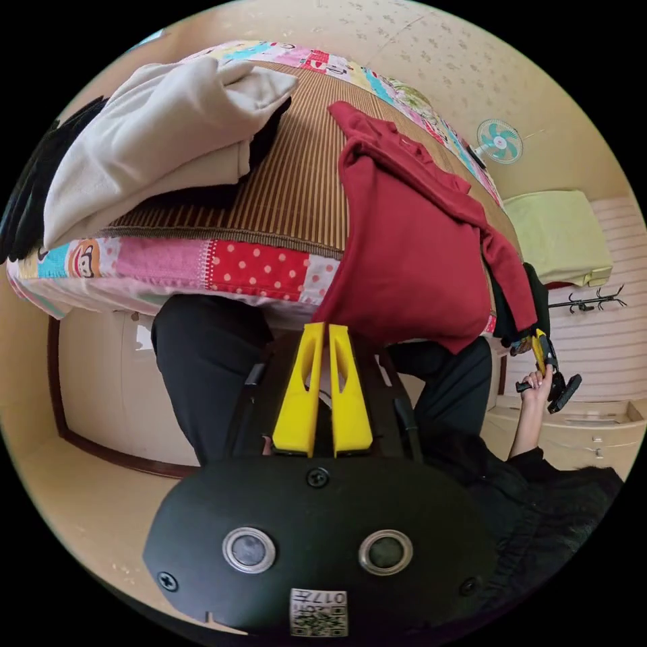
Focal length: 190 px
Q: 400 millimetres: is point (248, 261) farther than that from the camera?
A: No.
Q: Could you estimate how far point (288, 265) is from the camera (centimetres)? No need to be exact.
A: ~21 centimetres.
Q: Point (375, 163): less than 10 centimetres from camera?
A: No.
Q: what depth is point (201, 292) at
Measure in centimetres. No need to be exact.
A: ~19 centimetres.
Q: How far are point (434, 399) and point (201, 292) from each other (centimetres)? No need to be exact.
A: ~55 centimetres.
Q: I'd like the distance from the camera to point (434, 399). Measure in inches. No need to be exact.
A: ~17 inches.
